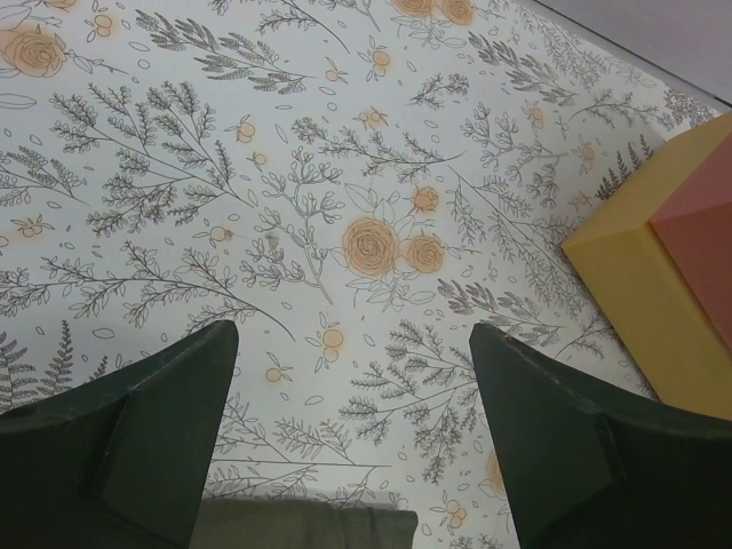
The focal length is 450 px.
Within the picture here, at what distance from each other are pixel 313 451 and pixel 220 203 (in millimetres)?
159

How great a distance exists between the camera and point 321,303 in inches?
11.08

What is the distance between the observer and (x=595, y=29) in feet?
1.382

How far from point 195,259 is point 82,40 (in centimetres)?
14.1

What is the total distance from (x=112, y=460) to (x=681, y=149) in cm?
44.1

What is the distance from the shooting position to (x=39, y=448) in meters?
0.059

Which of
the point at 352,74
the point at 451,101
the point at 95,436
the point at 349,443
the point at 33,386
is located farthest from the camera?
the point at 451,101

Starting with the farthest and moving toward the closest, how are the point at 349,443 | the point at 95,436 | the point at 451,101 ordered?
the point at 451,101 > the point at 349,443 > the point at 95,436

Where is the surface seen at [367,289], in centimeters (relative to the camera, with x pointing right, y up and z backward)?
(0.7, -0.7, -29.3)

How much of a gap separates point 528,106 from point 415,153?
0.118 meters

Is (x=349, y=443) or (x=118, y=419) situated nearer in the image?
(x=118, y=419)

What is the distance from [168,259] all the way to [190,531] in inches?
6.83

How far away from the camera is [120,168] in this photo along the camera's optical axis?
0.253m

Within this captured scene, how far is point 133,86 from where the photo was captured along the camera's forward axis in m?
0.261

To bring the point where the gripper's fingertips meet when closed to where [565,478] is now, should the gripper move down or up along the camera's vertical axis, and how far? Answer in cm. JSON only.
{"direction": "down", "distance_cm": 2.0}

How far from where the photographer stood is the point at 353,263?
0.292 metres

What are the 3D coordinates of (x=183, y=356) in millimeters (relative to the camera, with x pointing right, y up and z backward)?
(-42, -19, -109)

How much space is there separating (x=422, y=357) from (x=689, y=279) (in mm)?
171

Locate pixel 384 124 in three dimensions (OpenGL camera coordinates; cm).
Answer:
(2.0, 10.9, -31.5)

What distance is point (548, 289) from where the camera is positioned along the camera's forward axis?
342 mm

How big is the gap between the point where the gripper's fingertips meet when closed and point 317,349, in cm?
13.2

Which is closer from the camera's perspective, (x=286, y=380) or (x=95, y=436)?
(x=95, y=436)

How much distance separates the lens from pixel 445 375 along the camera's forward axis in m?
0.303

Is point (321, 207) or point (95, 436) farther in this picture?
point (321, 207)

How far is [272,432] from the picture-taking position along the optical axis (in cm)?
26.1

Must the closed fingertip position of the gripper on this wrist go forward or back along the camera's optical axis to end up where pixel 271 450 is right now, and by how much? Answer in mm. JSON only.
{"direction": "forward", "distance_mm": 110}

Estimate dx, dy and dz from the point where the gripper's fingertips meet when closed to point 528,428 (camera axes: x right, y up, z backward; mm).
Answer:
(41, -16, 47)
